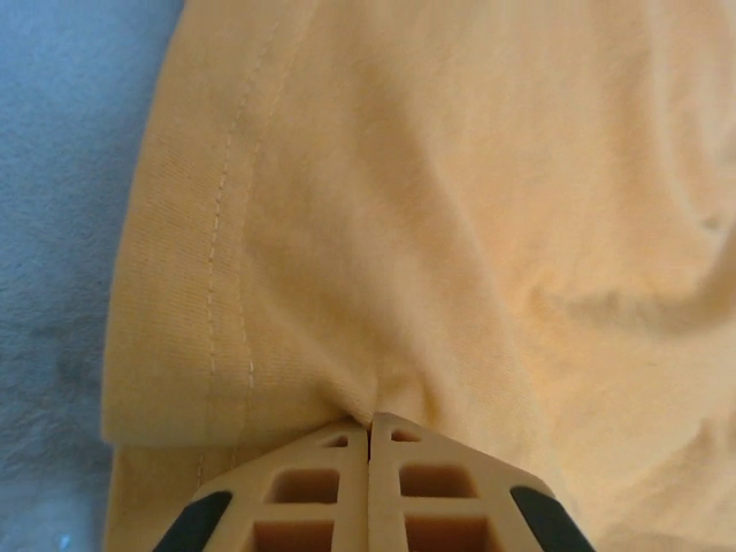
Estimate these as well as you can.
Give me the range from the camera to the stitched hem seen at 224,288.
Approximately 8.6 cm
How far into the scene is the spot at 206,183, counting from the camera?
Approximately 8.4 cm
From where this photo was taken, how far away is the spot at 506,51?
Approximately 11.8 cm
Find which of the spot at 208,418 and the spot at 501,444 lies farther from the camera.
The spot at 501,444
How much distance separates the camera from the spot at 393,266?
Approximately 10.3 cm
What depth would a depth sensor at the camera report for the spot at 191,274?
Approximately 8.3 cm
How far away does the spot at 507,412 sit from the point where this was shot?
Approximately 12.7 cm
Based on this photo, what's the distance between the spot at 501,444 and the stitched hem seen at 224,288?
Approximately 9.1 cm
